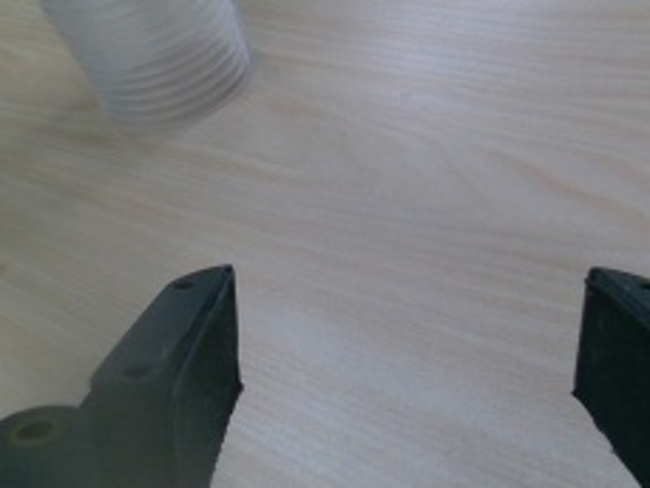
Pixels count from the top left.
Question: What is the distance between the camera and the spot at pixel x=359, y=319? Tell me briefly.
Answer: Maybe 17.4 cm.

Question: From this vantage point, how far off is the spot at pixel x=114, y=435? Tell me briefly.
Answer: That's 6.9 cm.

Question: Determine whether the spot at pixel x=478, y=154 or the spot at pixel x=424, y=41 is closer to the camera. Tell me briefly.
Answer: That would be the spot at pixel x=478, y=154.

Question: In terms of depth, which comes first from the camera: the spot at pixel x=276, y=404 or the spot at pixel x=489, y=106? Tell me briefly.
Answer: The spot at pixel x=276, y=404, I think.

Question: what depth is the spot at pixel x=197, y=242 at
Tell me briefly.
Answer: 21.0 cm.

